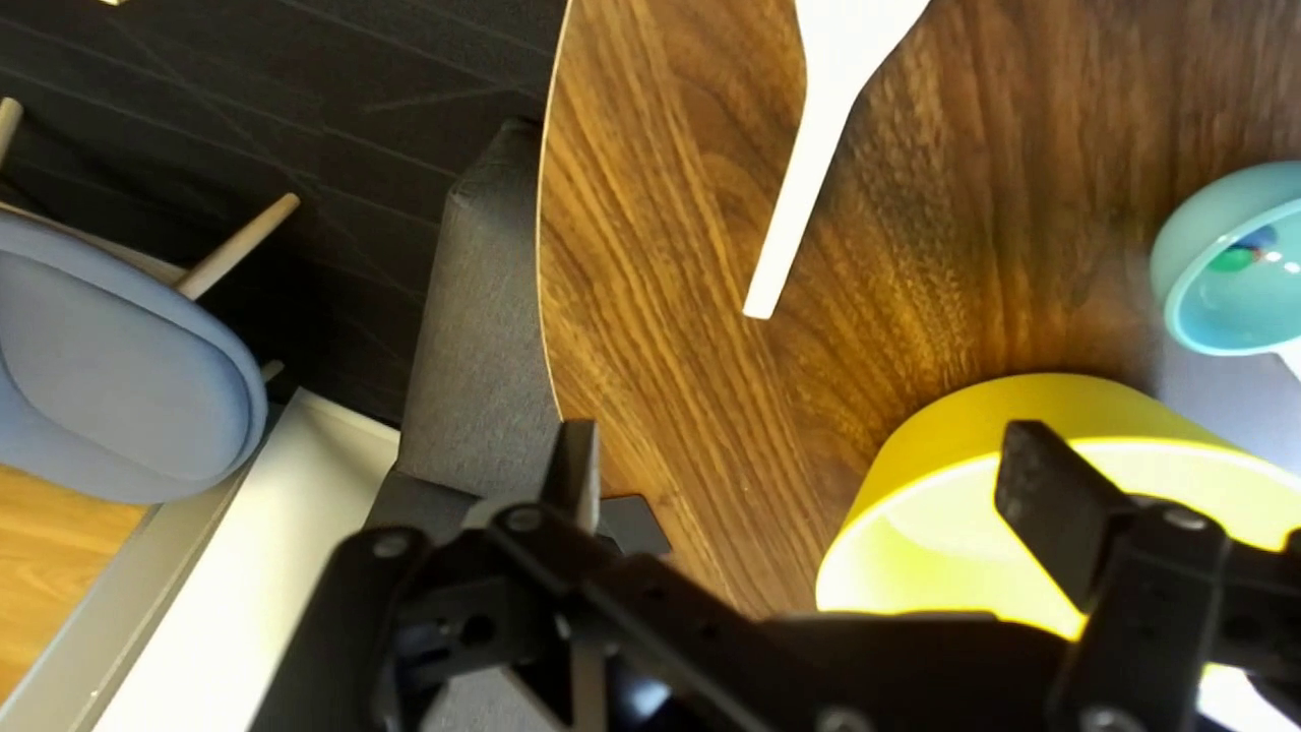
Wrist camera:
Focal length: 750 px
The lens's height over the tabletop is 23.1 cm.
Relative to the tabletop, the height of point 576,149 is 0.0 cm.
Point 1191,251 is 3.2 cm above the tabletop.
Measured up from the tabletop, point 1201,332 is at 3.3 cm.
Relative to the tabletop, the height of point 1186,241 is 2.7 cm.
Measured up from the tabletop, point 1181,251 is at 2.8 cm.
